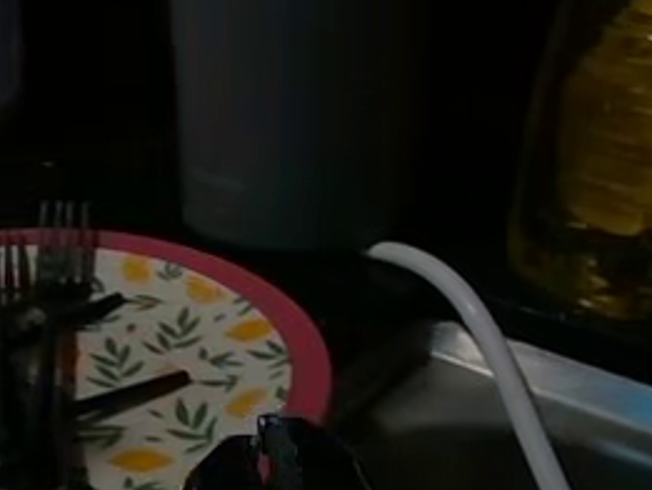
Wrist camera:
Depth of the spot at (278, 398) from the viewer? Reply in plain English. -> In this image, the depth of the spot at (278, 398) is roughly 325 mm.
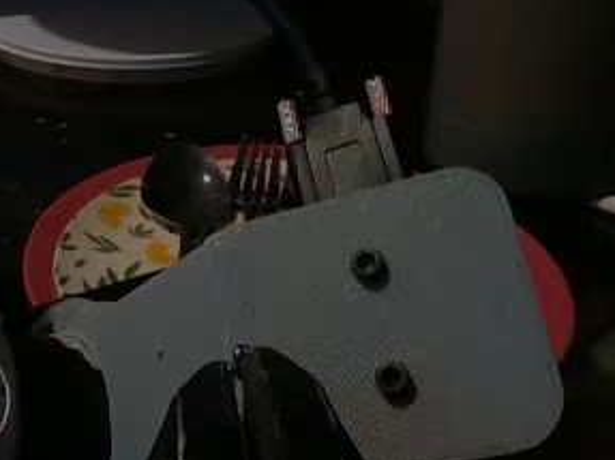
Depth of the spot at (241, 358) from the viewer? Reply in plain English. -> In this image, the depth of the spot at (241, 358) is roughly 112 mm.
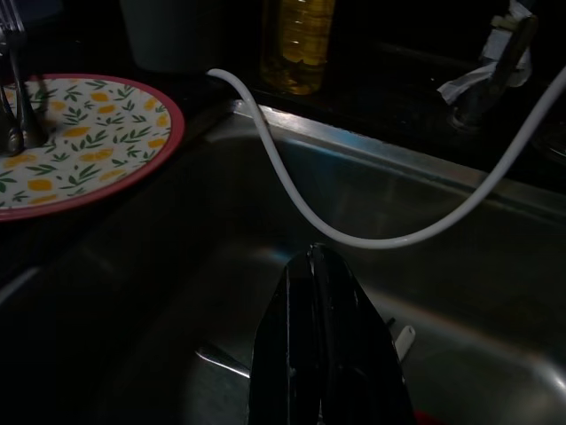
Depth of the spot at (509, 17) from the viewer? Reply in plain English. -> In this image, the depth of the spot at (509, 17) is roughly 296 mm.
